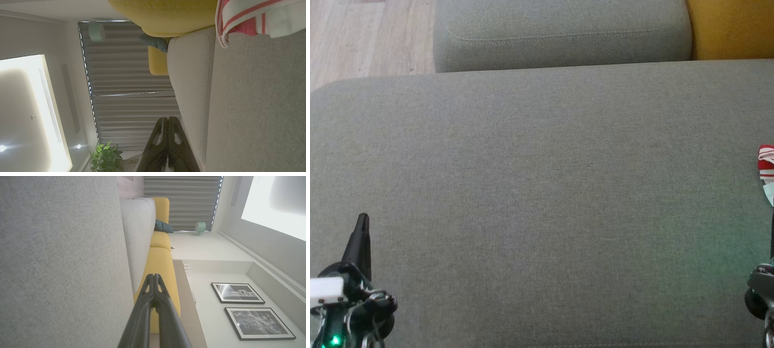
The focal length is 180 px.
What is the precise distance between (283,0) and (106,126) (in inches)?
172.90

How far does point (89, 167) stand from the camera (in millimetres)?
3853

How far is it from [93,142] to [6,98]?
7.519 ft

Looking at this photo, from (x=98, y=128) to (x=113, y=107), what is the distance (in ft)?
2.280

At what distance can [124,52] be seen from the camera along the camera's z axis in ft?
12.556

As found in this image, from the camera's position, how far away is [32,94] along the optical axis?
2.910 metres

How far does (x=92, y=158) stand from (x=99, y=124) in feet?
2.774

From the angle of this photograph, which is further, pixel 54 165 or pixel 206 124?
pixel 54 165

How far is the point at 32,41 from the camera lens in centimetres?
284.2

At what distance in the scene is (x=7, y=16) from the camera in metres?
2.386

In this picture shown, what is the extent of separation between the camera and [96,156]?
11.694ft

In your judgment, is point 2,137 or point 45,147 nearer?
point 2,137

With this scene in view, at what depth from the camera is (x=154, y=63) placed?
9.629 feet

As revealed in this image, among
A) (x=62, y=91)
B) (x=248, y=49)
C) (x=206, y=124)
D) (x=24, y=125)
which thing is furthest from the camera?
(x=62, y=91)

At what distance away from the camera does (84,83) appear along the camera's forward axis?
398.4cm

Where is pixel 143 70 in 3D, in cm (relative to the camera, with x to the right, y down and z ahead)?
(-20.0, -33.3, 389.0)

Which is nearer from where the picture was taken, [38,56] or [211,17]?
[211,17]

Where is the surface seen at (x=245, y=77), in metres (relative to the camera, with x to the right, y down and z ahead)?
(0.122, -0.012, 0.224)

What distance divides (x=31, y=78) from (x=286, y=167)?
11.304 feet

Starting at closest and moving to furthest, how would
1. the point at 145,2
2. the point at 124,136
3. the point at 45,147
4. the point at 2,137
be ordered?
the point at 145,2 → the point at 2,137 → the point at 45,147 → the point at 124,136

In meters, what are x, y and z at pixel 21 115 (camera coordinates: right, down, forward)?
(-1.932, 0.441, 2.659)

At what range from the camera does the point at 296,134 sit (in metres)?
0.138

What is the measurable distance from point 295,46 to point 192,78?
600 millimetres
